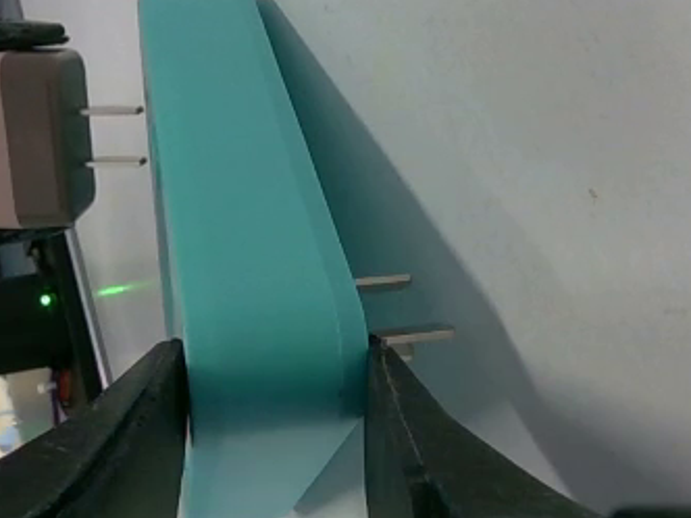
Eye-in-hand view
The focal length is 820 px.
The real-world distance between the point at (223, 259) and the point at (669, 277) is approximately 2.8 inches.
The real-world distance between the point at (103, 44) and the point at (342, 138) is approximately 9.3 inches.
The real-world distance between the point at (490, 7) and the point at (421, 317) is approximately 2.5 inches.
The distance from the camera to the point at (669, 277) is 4.6 inches.
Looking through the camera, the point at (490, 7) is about 5.5 inches away.
